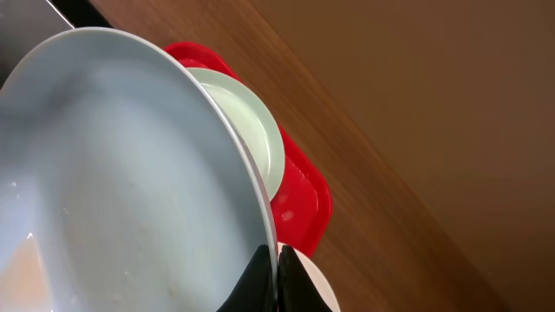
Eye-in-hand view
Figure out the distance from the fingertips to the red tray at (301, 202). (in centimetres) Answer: About 29.7 cm.
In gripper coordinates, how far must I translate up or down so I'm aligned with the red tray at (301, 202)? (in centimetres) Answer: Down by 14.9 cm.
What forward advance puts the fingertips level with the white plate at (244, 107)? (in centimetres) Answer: About 28.7 cm.
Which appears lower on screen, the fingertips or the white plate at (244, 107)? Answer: The fingertips.
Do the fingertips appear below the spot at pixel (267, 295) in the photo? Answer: No.
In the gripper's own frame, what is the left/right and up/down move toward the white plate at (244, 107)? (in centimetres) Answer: Left by 4.2 cm, down by 2.5 cm.
